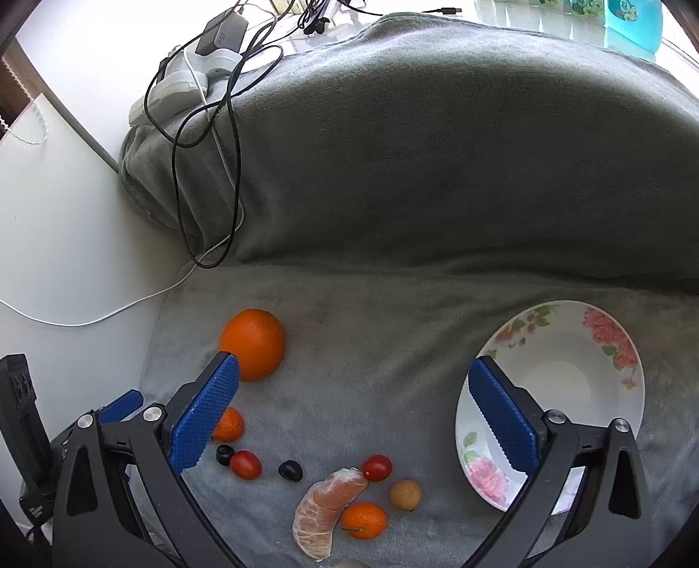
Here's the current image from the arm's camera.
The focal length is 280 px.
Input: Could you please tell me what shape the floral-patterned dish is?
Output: Round
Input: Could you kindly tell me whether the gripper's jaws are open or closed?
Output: Open
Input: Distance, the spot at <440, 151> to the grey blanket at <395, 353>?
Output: About 16.9 centimetres, straight-line.
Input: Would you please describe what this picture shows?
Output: A robot gripper with blue pads is held over a grey blanket with various small fruits and a white floral plate on it, with some cables in the background.
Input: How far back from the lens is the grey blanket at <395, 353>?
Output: I'd say 23.9 centimetres.
